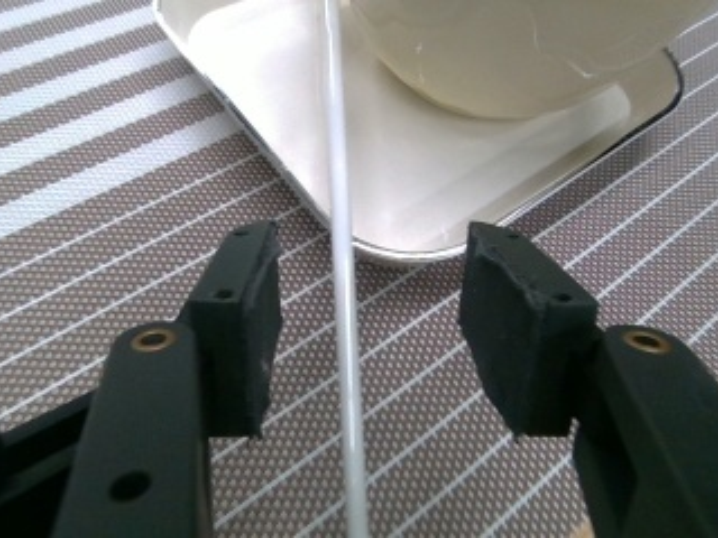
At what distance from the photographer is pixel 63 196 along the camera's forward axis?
0.14 meters

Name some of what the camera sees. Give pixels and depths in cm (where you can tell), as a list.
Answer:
- striped mat (10, 225): 13.7 cm
- white tray (393, 189): 15.6 cm
- thin white stick (344, 294)

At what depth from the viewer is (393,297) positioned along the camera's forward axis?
0.14m

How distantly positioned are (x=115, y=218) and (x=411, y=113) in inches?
4.11

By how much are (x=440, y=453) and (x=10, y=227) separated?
5.36 inches

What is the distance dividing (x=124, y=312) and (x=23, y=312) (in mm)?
26

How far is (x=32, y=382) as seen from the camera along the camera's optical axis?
0.385 feet

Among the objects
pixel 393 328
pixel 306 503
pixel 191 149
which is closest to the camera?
pixel 306 503

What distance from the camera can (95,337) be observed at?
0.12 meters

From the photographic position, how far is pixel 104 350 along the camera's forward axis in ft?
0.41

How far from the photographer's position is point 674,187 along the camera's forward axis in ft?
0.57

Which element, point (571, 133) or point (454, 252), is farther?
point (571, 133)

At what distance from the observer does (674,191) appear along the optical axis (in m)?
0.17

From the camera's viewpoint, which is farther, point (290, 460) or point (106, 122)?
point (106, 122)

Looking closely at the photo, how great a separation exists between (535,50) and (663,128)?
9.2cm

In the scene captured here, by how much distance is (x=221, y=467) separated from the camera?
114mm

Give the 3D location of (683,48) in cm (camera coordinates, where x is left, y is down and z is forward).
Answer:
(-14.0, -9.5, 21.4)

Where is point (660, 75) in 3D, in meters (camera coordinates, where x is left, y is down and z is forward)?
(-0.108, -0.070, 0.177)
